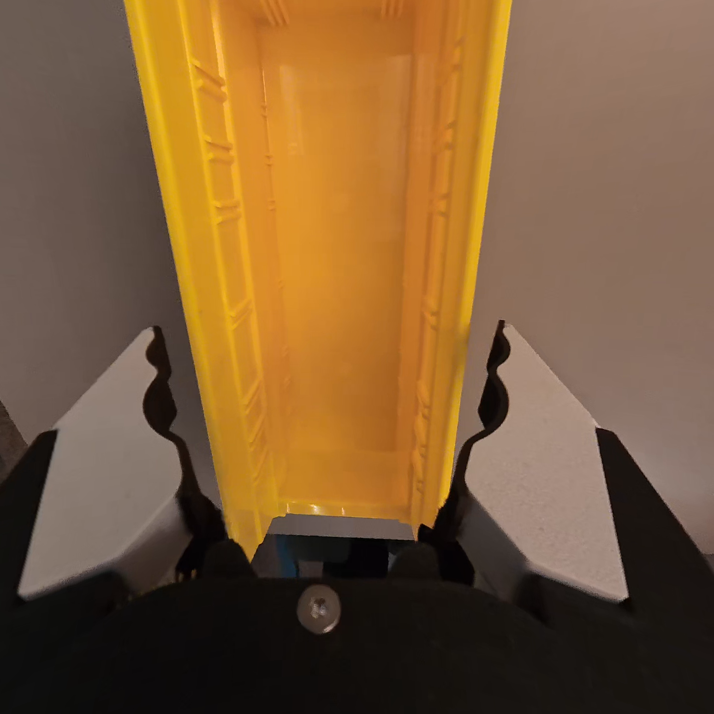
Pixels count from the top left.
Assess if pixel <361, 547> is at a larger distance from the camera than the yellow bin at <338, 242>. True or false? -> True.
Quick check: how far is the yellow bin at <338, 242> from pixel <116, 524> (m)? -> 0.196 meters.
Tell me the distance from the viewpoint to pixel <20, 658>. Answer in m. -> 0.047 meters.
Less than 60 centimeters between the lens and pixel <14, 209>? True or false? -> True.
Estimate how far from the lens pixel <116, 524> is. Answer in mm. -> 62 millimeters.
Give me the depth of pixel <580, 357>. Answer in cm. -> 29.7 centimeters.
